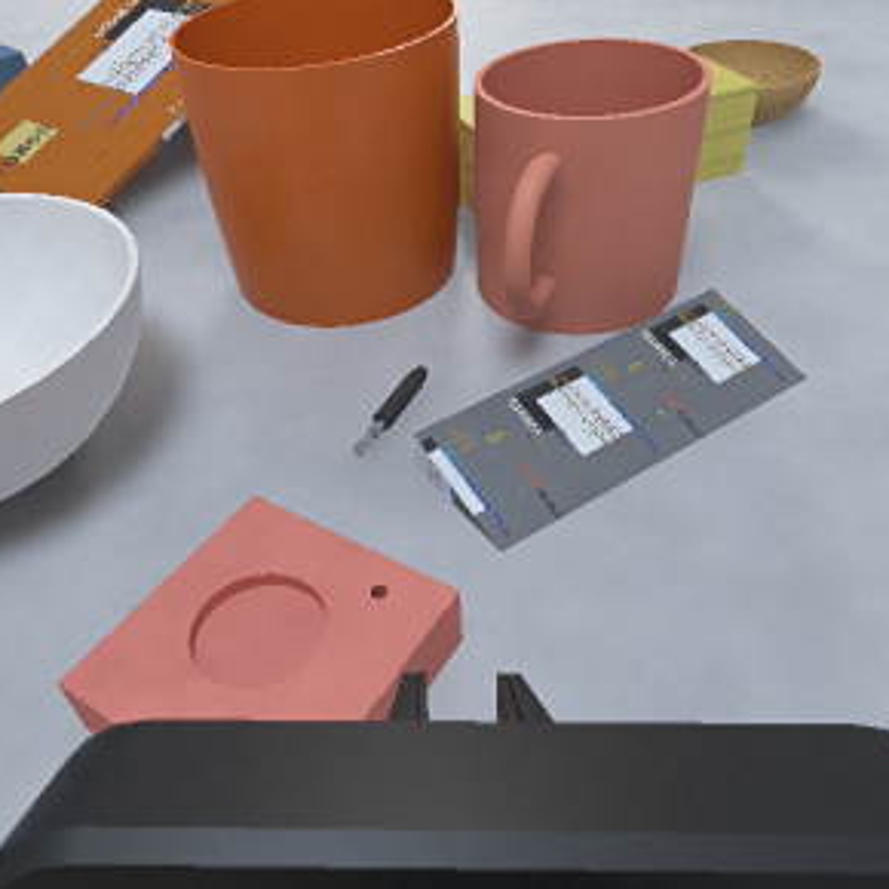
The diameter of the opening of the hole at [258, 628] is 37 millimetres.
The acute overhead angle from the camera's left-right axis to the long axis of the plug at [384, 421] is 64°.
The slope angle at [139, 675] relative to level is 0°.
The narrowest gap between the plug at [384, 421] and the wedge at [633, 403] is 19 millimetres.
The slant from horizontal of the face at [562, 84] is 90°.
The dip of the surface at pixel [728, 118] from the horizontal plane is 90°.
